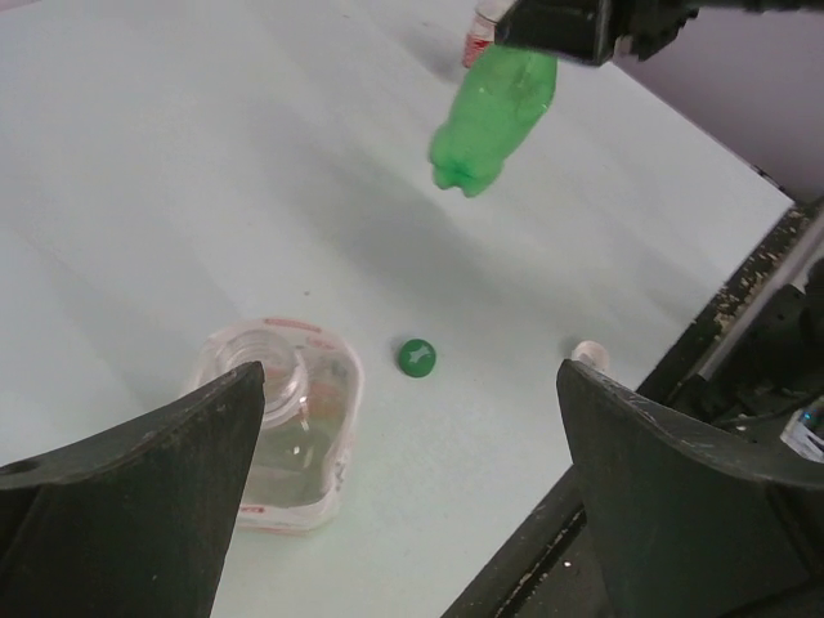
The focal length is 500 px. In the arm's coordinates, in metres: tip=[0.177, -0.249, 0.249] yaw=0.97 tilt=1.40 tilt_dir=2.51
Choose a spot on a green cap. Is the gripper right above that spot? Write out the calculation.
Green cap: at (416, 357)
Where the gripper would land: (356, 502)
Gap right in the image ≈ 0.041 m
Gap up in the image ≈ 0.108 m
Image right, in the arm's axes = (cos(yaw), sin(yaw)) = (cos(0.97), sin(0.97)) = (0.565, 0.825)
Image up, in the arm's axes = (-sin(yaw), cos(yaw)) = (-0.825, 0.565)
Move = gap right × image right + gap up × image up = 0.041 × (0.565, 0.825) + 0.108 × (-0.825, 0.565) = (-0.066, 0.095) m
Goal = tip + move = (0.177, -0.249) + (-0.066, 0.095) = (0.111, -0.154) m
Length of the move = √((-0.066)² + 0.095²) = 0.116 m
Lined up (within 0.02 m)? 0.116 ≥ 0.02, so no
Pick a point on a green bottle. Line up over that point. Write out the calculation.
Green bottle: at (507, 89)
Where the gripper would land: (356, 502)
Gap right in the image ≈ 0.077 m
Gap up in the image ≈ 0.237 m
Image right, in the arm's axes = (cos(yaw), sin(yaw)) = (cos(0.97), sin(0.97)) = (0.565, 0.825)
Image up, in the arm's axes = (-sin(yaw), cos(yaw)) = (-0.825, 0.565)
Move = gap right × image right + gap up × image up = 0.077 × (0.565, 0.825) + 0.237 × (-0.825, 0.565) = (-0.152, 0.197) m
Goal = tip + move = (0.177, -0.249) + (-0.152, 0.197) = (0.025, -0.052) m
Length of the move = √((-0.152)² + 0.197²) = 0.249 m
Lined up to begin with (within 0.02 m)? 0.249 ≥ 0.02, so no
